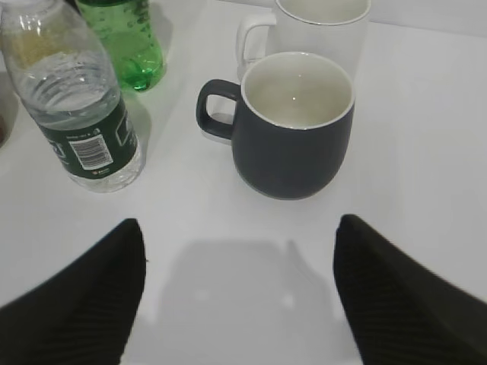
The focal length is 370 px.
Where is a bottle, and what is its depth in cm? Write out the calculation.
Location: (58, 64)
Opposite edges: (26, 107), (113, 73)
Span in the image = sqrt((113 - 26)^2 + (107 - 73)^2) = 93 px
Real span ≈ 5.2 cm
Depth = focal length * real span / span in the image = 370 * 5.2 / 93 = 20.7 cm
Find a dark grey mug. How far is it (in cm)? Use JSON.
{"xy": [288, 133], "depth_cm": 22.4}
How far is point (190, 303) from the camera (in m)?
0.242
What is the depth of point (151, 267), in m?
0.255
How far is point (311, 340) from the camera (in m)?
0.230
